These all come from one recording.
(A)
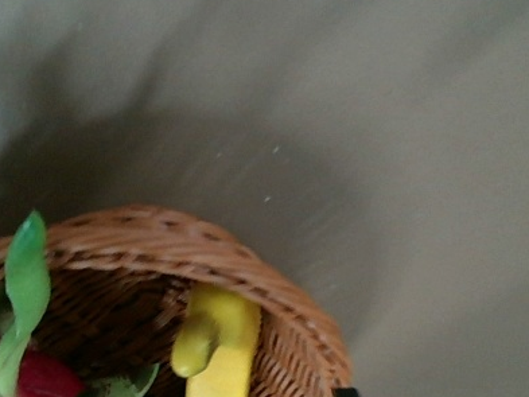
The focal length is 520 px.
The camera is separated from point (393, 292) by 33 cm.
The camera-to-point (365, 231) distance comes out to 30 cm.
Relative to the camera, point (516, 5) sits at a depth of 24 cm.
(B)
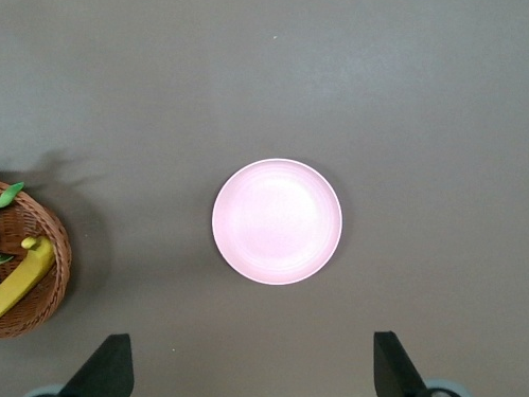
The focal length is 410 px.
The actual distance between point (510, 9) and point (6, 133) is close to 78 cm.
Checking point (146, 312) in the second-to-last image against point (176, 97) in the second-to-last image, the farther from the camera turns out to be point (146, 312) in the second-to-last image.
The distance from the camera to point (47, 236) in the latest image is 62 cm.
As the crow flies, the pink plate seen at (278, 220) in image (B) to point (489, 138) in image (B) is 35 cm.
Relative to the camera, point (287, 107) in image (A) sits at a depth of 25 cm.
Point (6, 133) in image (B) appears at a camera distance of 64 cm.
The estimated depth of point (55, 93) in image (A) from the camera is 23 cm.
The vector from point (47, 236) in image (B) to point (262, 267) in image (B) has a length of 32 cm.
